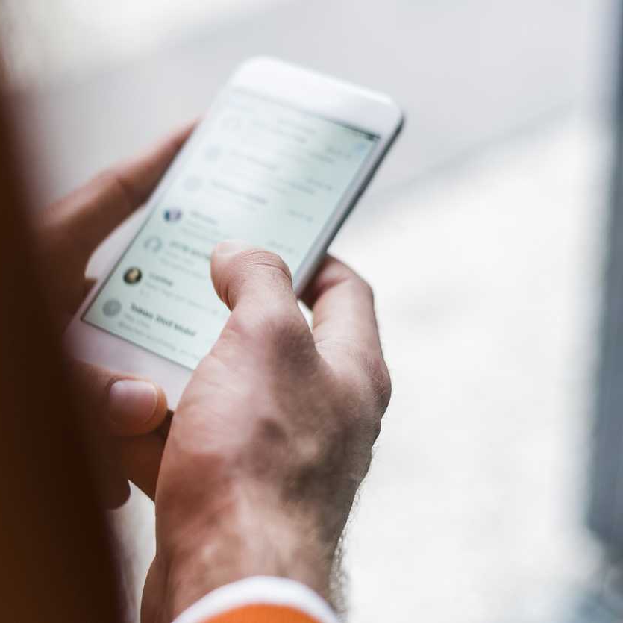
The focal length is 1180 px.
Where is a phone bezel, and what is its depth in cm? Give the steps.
Position in the image: (289, 95)
Edge pixels: (104, 365), (352, 84)
Apparent size = √((352 − 104)² + (365 − 84)²) = 375 px
Physical size ≈ 13.2 cm
Depth = focal length × physical size / apparent size = 1180 × 13.2 / 375 = 41.5 cm
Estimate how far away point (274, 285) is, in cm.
34.3
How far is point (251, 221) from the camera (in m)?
0.413
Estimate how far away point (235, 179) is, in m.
0.422
